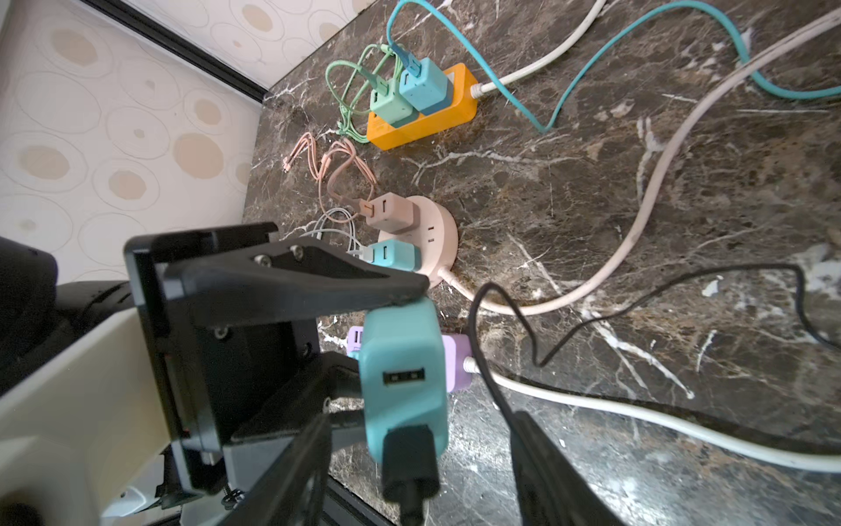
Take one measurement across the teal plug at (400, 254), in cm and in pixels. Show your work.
Physical size ≈ 5.3 cm
Edge pixels: (370, 248), (421, 259)
Apparent size = √((421 - 370)² + (259 - 248)²) = 52 px
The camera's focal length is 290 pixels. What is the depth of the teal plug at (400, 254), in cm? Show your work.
Distance = focal length × physical size / apparent size = 290 × 5.3 / 52 = 29.6 cm
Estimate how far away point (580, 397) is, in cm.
22.8
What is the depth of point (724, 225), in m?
0.196
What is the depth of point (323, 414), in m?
0.093
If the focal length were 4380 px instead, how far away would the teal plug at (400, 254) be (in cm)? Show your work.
Distance = focal length × physical size / apparent size = 4380 × 5.3 / 52 = 446.4 cm
